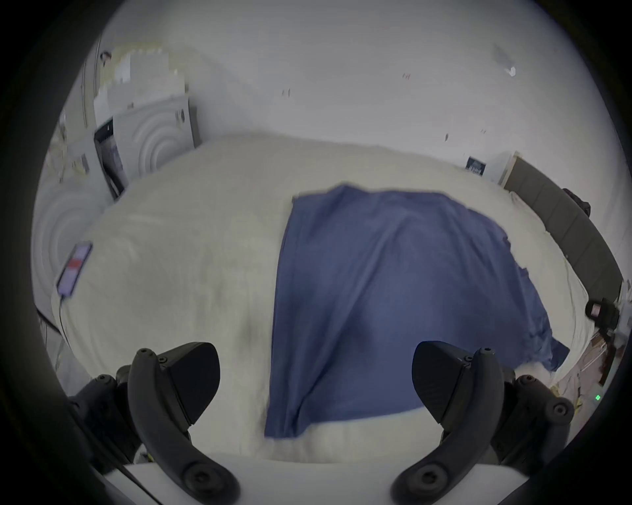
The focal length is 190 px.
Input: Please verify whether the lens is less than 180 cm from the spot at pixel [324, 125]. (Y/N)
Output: Y
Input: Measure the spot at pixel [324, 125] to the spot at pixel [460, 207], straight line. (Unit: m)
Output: Roughly 0.860 m.
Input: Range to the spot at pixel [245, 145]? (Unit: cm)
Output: I'd estimate 71.8 cm.
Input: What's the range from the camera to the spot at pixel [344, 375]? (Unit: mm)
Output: Approximately 179 mm.
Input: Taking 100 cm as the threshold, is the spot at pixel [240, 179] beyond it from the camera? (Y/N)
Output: N
